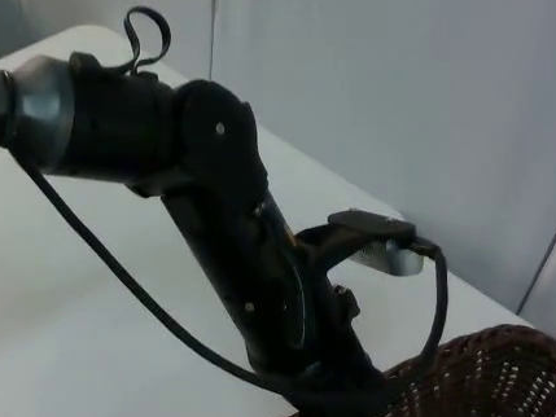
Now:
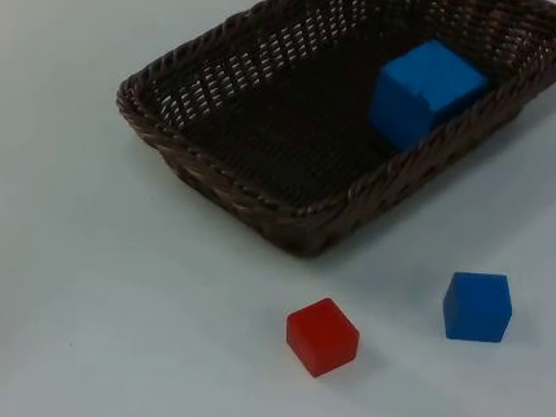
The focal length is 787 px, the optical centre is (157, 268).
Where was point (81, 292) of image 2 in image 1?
out of view
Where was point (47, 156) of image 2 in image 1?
out of view
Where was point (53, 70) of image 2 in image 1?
[112, 372]
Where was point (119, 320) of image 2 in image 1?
out of view
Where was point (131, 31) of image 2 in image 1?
[203, 334]
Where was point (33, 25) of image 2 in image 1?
[103, 301]
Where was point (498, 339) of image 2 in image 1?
out of view
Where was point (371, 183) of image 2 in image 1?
out of view
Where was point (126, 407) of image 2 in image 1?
out of view
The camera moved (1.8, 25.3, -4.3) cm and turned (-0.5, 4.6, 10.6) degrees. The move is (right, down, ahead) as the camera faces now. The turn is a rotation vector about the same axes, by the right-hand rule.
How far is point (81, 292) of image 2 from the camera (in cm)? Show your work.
Match in image 1: out of view, so can't triangulate
Depth ≈ 50.5 cm
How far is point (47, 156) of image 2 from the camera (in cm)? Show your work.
Match in image 1: out of view, so can't triangulate
Depth ≈ 59.4 cm
